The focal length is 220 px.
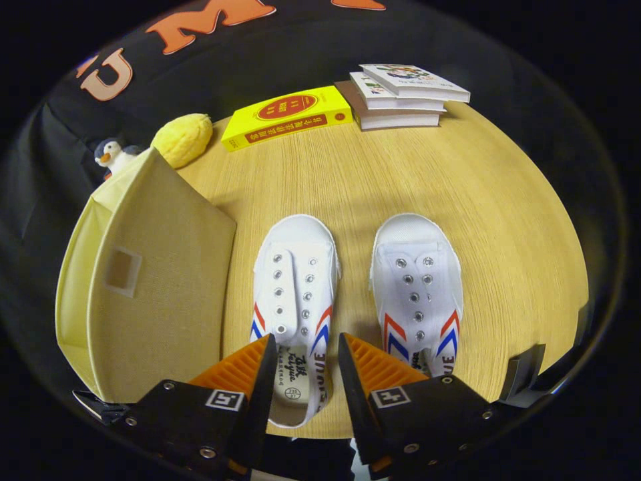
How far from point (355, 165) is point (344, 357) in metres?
0.29

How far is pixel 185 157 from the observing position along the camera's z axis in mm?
398

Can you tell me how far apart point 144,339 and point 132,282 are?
55mm

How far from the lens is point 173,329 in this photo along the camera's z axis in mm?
153

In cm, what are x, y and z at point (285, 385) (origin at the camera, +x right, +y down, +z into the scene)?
(-2.6, 13.6, 14.0)

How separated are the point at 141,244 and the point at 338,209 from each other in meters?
0.22

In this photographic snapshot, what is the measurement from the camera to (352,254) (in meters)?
0.24

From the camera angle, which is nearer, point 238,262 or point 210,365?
point 210,365

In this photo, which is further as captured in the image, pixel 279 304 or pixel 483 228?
pixel 483 228

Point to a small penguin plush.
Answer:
(111, 156)

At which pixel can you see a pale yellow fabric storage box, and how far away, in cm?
(149, 294), 13.8 cm

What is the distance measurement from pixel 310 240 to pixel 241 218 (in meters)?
0.15

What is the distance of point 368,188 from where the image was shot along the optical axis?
281mm

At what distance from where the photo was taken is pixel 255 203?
1.037 feet

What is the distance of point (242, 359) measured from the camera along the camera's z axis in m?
0.10

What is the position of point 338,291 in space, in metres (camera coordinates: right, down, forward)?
(0.019, 0.061, 0.222)

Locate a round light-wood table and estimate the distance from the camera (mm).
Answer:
(377, 174), 289 mm

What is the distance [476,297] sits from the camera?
0.17 meters

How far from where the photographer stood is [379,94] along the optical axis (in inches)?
11.45

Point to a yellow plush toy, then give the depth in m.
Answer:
[181,138], 0.361 m

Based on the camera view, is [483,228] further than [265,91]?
No
